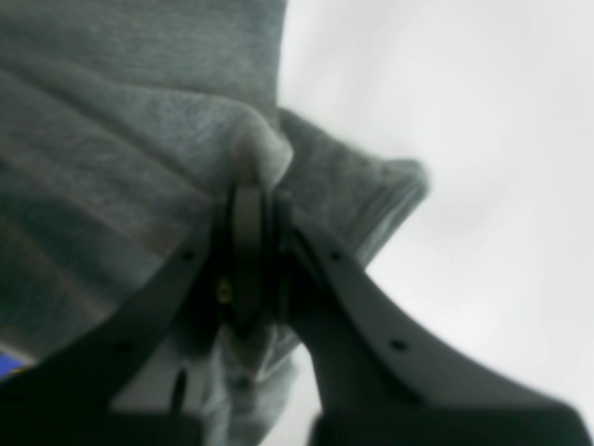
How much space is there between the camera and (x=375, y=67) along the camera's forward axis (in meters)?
0.208

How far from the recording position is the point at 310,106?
20.3cm

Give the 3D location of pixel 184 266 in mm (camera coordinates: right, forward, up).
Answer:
(-27, 79, -10)

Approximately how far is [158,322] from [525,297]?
0.806 ft

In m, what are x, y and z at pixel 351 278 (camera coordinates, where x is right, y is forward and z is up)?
(0.012, 0.077, -0.012)

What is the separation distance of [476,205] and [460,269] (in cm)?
4.1

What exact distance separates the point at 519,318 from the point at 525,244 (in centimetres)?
4.8

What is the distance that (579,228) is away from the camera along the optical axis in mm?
235

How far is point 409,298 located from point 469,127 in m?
0.113

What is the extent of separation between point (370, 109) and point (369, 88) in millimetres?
12

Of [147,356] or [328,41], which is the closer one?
[147,356]

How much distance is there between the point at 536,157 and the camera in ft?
0.743

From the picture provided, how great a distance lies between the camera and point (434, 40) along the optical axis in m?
0.212

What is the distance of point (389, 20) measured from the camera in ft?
0.674

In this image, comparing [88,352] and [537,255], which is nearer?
[88,352]

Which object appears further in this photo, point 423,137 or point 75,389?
point 423,137

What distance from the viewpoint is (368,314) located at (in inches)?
2.60

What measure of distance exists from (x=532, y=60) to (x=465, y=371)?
23.7 cm

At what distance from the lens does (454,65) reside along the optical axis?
0.216 m

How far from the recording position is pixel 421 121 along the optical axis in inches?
8.52

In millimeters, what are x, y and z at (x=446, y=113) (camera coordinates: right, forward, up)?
(91, 218, 67)
